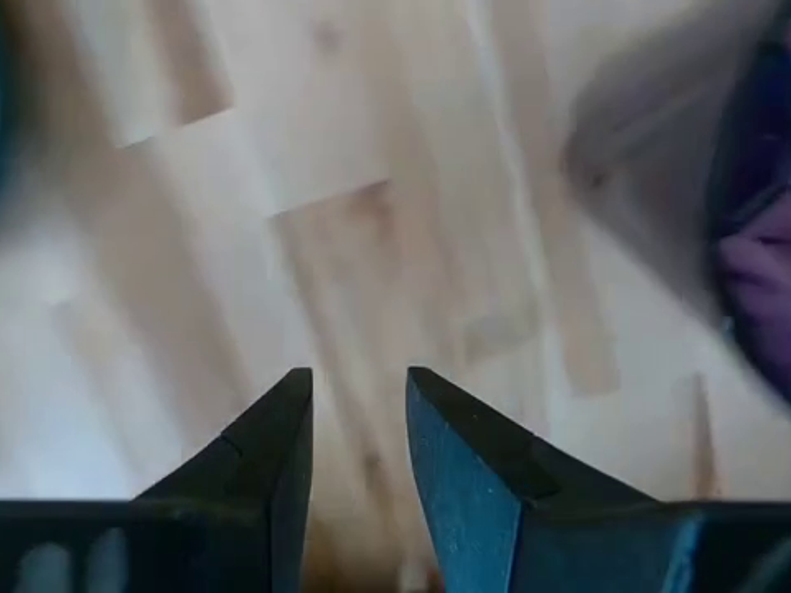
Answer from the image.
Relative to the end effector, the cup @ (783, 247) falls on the right.
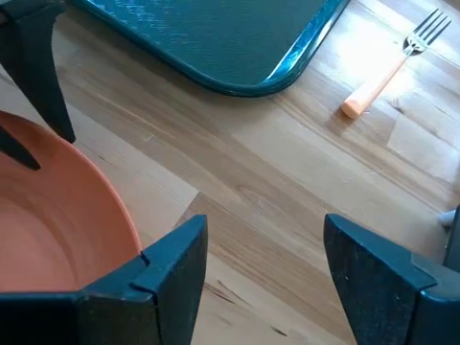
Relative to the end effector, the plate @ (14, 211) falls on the left.
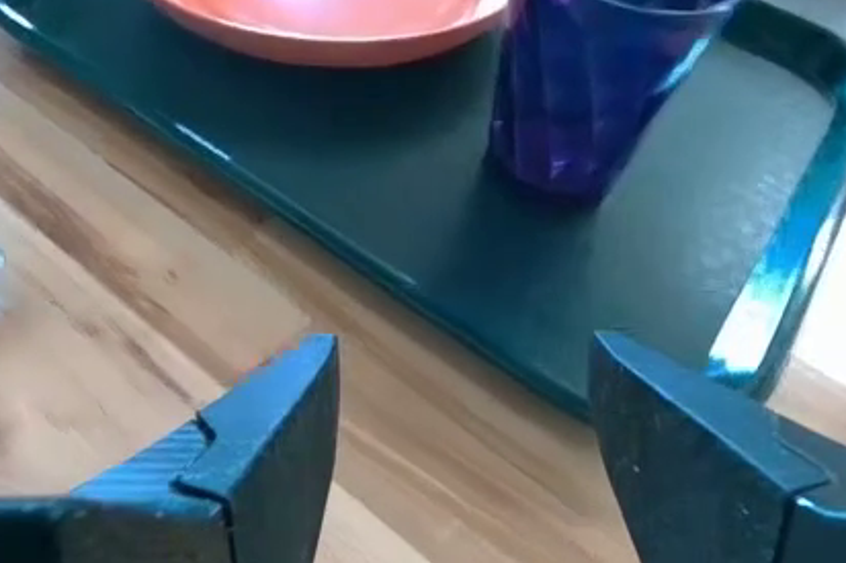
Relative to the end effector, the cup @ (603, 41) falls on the right.
